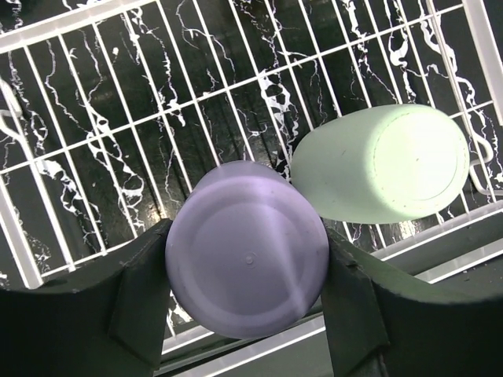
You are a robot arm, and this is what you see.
Operator: Would a coin placed midway between the mauve cup located at (247, 243) and the light green cup located at (383, 164) be on the right of the light green cup located at (383, 164) in the photo?
[A] no
[B] yes
Robot: A
Operator: Which way would you flick the light green cup located at (383, 164), right or left from the camera's view, to shrink its gap to the mauve cup located at (247, 243)?
[A] right
[B] left
Robot: B
Operator: Which of the mauve cup located at (247, 243) or the light green cup located at (383, 164) survives longer if the picture is cropped upward from its bottom?
[A] the mauve cup
[B] the light green cup
Robot: B
